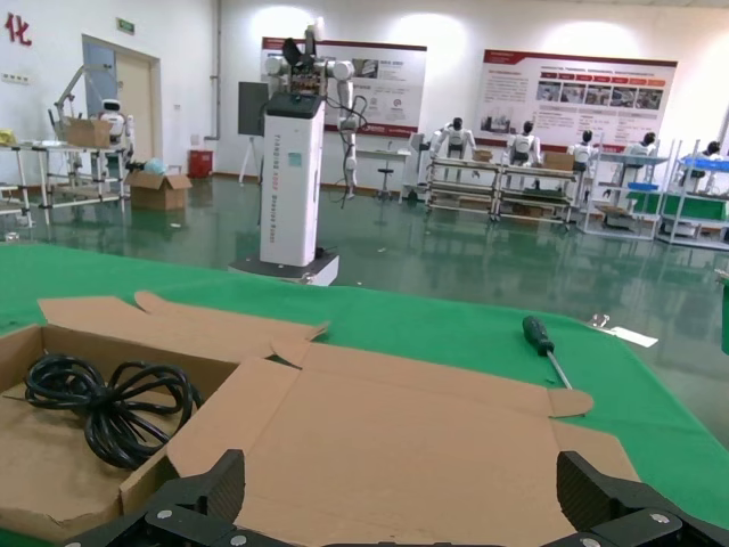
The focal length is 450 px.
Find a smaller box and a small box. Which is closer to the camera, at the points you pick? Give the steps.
Smaller box: at (161, 193), depth ≈ 508.9 cm
Small box: at (555, 160), depth ≈ 591.1 cm
Compare the depths: 508.9 < 591.1
Answer: smaller box
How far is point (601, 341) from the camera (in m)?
0.679
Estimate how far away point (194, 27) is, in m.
6.574
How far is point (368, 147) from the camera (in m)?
6.661
